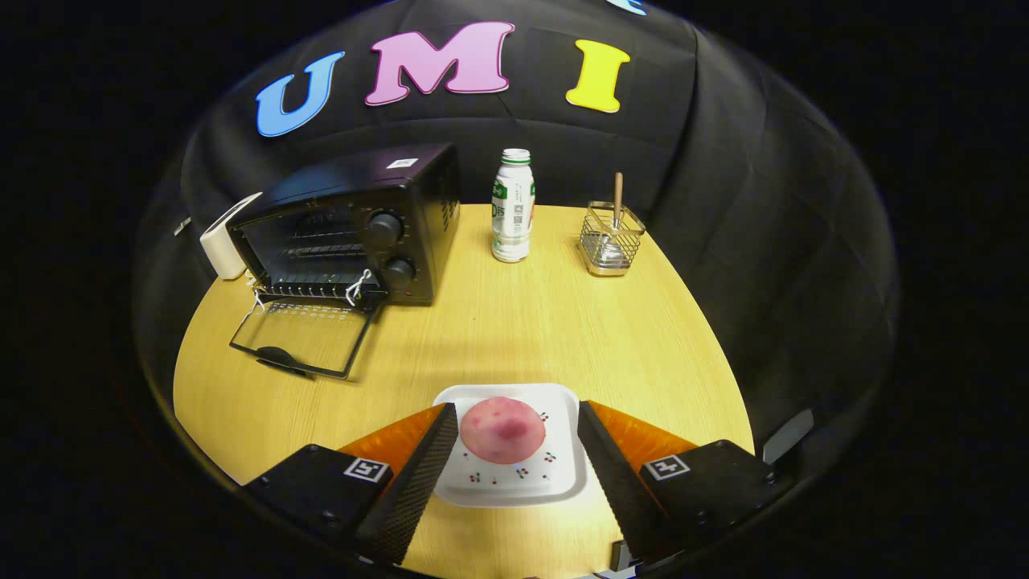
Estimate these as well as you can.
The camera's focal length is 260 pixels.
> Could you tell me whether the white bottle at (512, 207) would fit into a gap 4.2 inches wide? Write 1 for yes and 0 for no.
1
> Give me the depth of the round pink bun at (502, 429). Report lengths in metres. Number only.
0.23
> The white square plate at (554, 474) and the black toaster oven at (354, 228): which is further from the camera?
black toaster oven
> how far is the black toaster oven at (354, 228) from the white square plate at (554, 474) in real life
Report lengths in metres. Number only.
0.36
